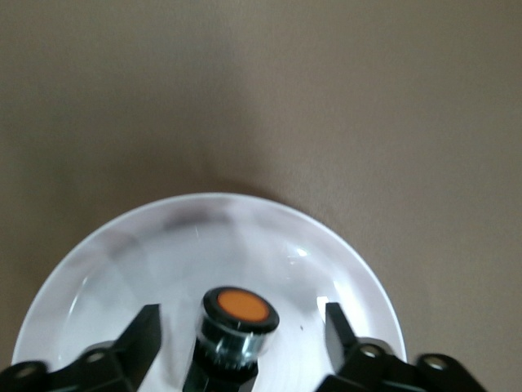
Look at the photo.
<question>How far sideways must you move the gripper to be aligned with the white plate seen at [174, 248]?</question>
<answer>3.2 cm to the left.</answer>
